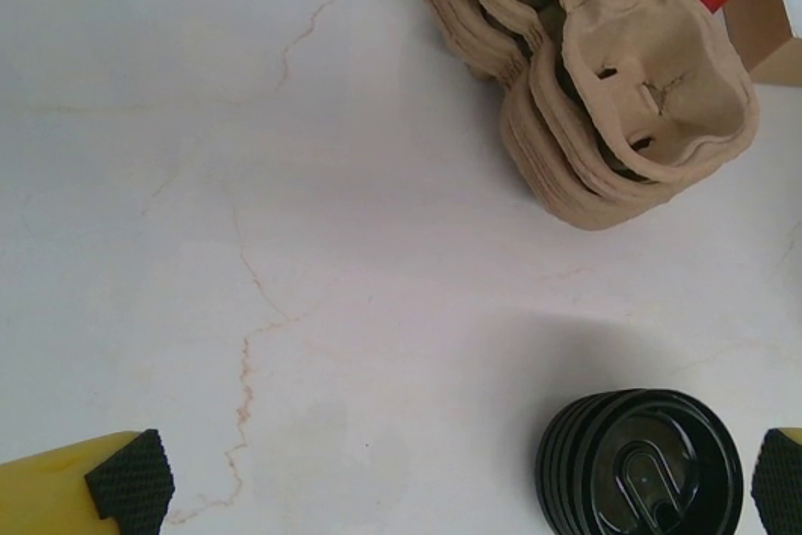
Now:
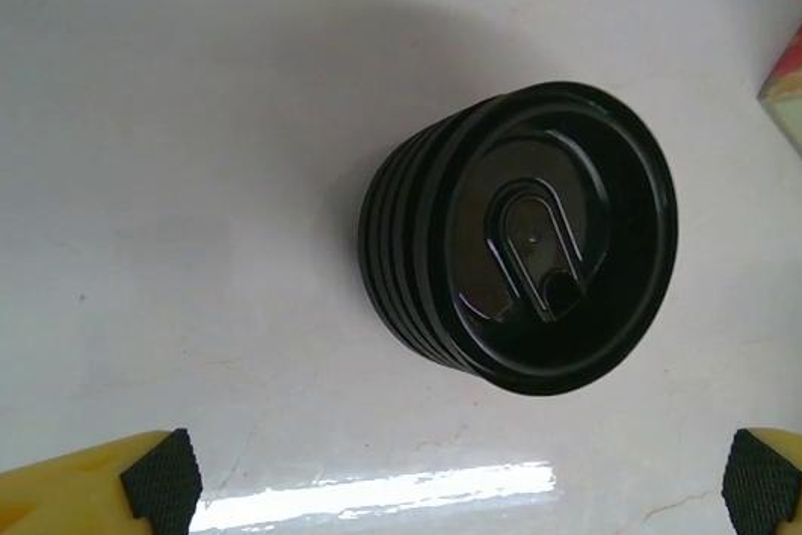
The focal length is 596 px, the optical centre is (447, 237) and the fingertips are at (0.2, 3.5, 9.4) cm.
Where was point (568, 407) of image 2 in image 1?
out of view
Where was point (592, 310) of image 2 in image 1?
[688, 529]
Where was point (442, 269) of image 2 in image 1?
[589, 500]
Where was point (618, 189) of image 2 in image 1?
[702, 449]
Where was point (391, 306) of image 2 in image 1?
[558, 518]
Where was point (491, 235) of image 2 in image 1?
[618, 475]
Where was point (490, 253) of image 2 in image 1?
[618, 487]
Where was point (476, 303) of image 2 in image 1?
[610, 520]
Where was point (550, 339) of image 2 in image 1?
out of view
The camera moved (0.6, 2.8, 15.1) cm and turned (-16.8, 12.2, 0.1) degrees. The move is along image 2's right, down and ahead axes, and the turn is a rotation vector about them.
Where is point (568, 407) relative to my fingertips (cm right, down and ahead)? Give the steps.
Same point in image 1: out of view, so can't triangulate
Depth ≈ 25.1 cm
Right of the camera = (x - centre x) × depth / focal length = (568 - 447) × 25.1 / 596 = 5.1 cm
Down from the camera = (y - centre y) × depth / focal length = (407 - 237) × 25.1 / 596 = 7.2 cm
From the fingertips = (right, down, depth) - fingertips = (5.1, 7.2, 25.1) - (0.2, 3.5, 9.4) = (4.9, 3.7, 15.7) cm
Between the fingers? no
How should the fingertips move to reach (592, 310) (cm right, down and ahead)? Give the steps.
Same point in image 1: (688, 529)
Lens distortion: too large to triangulate
Depth ≈ 19.3 cm
Right of the camera = (x - centre x) × depth / focal length = (592 - 447) × 19.3 / 596 = 4.7 cm
Down from the camera = (y - centre y) × depth / focal length = (310 - 237) × 19.3 / 596 = 2.4 cm
From the fingertips = (right, down, depth) - fingertips = (4.7, 2.4, 19.3) - (0.2, 3.5, 9.4) = (4.5, -1.1, 9.9) cm
Between the fingers? no
